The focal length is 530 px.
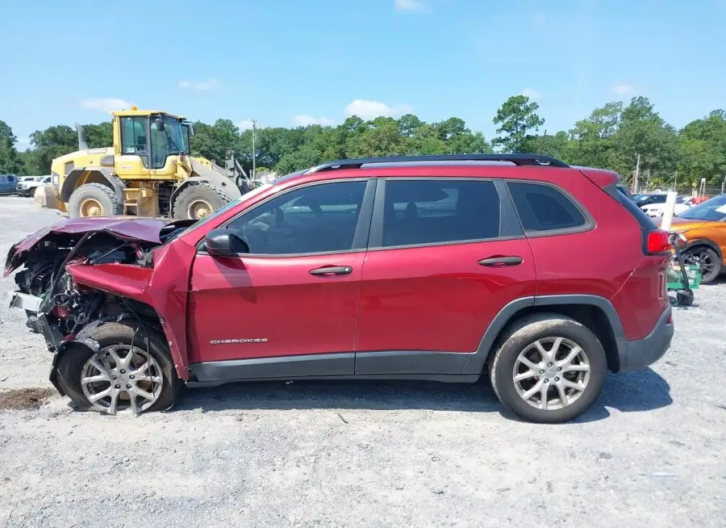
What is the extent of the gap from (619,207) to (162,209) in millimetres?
14289

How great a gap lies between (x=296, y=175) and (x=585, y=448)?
2.74 m

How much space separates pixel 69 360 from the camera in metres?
3.78

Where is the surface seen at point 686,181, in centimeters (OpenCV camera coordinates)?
(3515, -900, 5719)

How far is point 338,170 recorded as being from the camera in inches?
153

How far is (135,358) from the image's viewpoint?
3811 millimetres

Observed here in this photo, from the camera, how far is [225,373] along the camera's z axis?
12.2ft

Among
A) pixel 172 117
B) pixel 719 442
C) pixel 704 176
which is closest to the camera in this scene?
pixel 719 442

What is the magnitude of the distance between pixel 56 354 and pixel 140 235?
3.49 ft

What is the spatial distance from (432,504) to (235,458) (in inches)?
49.8

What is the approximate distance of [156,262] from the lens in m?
3.71

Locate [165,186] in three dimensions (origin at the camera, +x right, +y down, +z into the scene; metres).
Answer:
(-5.81, -2.27, 15.49)

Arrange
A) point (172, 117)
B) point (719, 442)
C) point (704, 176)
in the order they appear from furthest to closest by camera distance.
point (704, 176) → point (172, 117) → point (719, 442)

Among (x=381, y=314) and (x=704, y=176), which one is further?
(x=704, y=176)

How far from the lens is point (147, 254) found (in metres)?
3.99

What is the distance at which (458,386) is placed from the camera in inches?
176

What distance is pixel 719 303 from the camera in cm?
754

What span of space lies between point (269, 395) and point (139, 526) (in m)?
1.62

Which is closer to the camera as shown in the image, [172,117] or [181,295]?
[181,295]

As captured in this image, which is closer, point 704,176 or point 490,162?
point 490,162

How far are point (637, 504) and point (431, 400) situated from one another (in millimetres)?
1633

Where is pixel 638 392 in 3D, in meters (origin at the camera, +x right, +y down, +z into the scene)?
(2.27, 1.06, 4.33)

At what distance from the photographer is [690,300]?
23.7 ft
